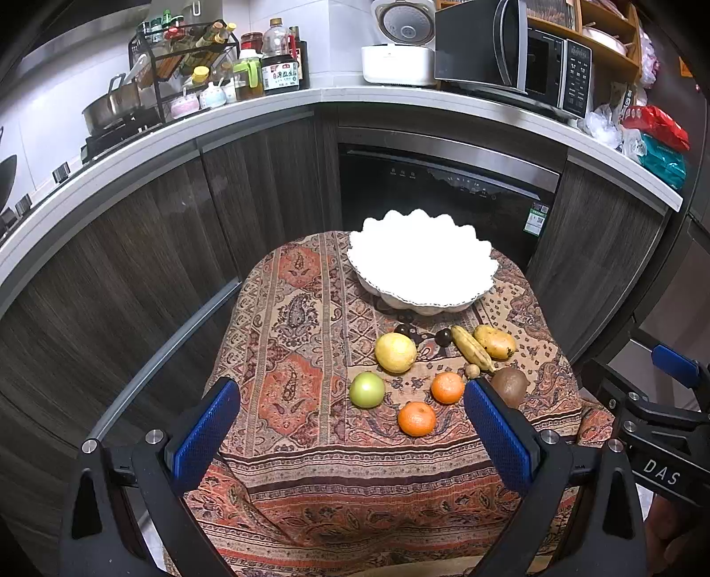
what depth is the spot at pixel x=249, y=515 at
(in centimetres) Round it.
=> 24
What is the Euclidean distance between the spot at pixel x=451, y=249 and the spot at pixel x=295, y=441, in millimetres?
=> 480
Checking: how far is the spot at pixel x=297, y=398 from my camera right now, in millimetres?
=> 368
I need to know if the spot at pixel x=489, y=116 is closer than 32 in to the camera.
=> Yes.
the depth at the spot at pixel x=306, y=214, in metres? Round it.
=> 0.79
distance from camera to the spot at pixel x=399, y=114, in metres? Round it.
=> 0.55
